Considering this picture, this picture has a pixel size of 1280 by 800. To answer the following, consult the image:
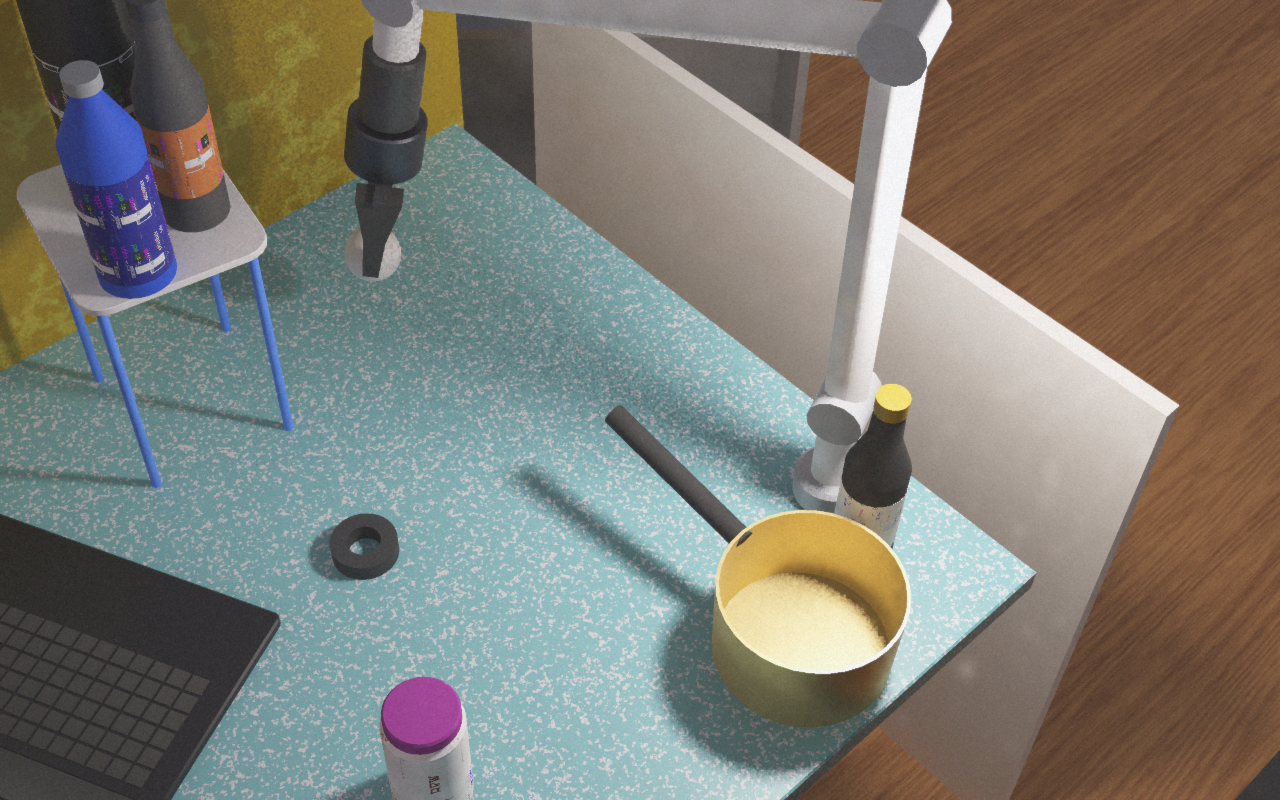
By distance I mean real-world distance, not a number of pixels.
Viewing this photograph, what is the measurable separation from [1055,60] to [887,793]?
1.666m

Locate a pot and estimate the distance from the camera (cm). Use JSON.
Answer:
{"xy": [793, 601], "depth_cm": 151.0}

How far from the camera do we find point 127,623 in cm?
146.5

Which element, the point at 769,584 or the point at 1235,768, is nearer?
the point at 769,584

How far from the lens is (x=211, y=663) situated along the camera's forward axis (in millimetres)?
1441

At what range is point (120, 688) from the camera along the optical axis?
4.665 ft

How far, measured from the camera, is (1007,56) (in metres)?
3.223

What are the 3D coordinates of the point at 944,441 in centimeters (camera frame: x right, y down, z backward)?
(33.4, 4.6, -178.3)

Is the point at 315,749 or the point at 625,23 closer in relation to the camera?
the point at 625,23

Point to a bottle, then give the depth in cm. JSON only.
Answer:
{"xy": [113, 188], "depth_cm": 129.2}

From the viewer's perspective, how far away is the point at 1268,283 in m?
2.826

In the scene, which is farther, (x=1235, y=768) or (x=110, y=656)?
(x=1235, y=768)

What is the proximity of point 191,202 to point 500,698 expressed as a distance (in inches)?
20.16

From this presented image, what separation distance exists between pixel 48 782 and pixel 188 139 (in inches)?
21.12

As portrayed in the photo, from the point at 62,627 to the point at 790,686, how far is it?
65.4 cm

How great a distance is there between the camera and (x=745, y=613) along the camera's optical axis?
59.03 inches

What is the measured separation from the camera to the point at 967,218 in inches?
114.68

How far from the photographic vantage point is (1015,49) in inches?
127.50

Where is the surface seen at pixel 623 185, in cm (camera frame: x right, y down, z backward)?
(-2.0, -26.5, -200.4)
